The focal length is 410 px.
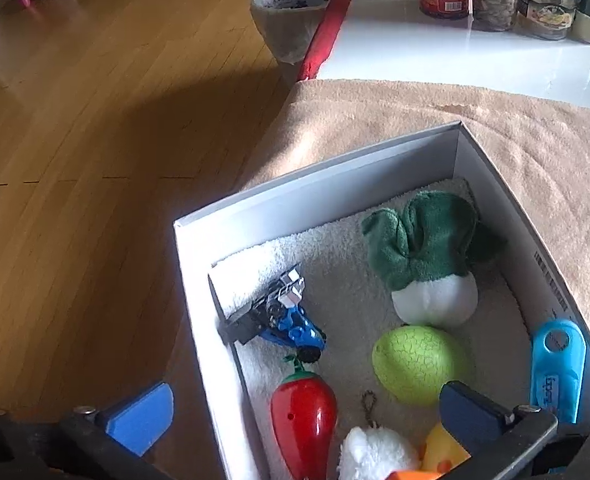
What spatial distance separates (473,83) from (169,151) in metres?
0.706

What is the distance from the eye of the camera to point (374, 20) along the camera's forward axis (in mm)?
544

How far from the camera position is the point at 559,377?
152 millimetres

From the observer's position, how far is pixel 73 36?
1.584 m

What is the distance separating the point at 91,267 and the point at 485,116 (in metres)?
0.787

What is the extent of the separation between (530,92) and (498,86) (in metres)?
0.041

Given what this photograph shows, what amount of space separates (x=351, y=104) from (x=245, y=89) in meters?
0.612

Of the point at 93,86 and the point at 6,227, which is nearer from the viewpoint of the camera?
the point at 6,227

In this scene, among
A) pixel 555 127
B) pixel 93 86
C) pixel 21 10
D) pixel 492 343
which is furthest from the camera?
pixel 21 10

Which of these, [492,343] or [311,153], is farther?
[311,153]

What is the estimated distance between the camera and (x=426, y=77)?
1.496 ft

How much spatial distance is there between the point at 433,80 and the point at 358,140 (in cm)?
13.7

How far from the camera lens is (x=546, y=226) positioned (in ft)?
1.062

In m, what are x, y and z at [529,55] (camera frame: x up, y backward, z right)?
(0.256, -0.450, 0.306)

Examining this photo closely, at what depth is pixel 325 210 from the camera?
29.2cm

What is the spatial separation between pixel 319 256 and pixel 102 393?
588 mm

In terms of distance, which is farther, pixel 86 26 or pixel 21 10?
pixel 21 10

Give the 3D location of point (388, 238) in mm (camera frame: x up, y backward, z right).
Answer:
(2, -248, 56)

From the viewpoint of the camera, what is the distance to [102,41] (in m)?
1.420

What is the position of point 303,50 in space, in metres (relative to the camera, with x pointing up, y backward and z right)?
(0.369, -0.746, 0.013)

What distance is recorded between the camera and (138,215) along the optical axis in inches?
33.67

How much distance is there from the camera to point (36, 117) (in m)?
1.257

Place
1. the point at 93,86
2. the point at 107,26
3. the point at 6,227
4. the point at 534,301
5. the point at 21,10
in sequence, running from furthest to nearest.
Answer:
the point at 21,10 → the point at 107,26 → the point at 93,86 → the point at 6,227 → the point at 534,301
